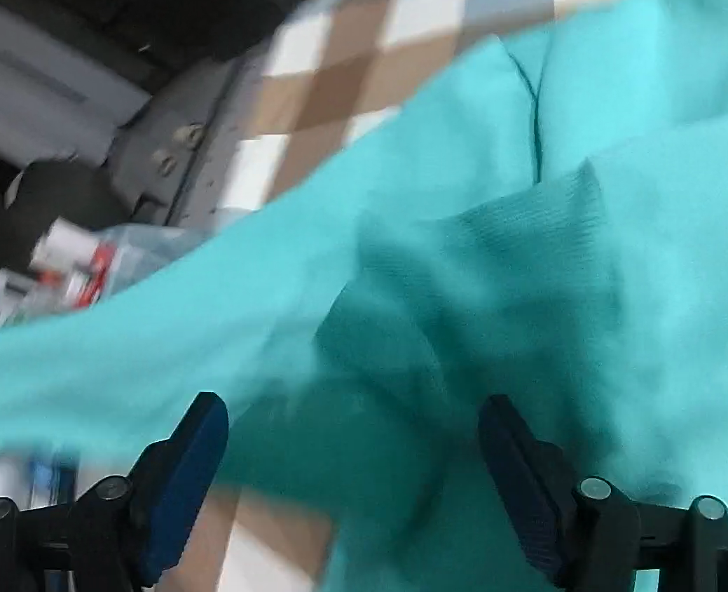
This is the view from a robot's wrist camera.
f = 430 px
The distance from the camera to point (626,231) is 4.0 inches.
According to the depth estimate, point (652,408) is 3.5 inches from the camera.
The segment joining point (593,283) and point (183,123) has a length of 71.0 inches.
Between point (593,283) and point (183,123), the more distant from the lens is point (183,123).
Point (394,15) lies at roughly 9.1 inches from the camera.
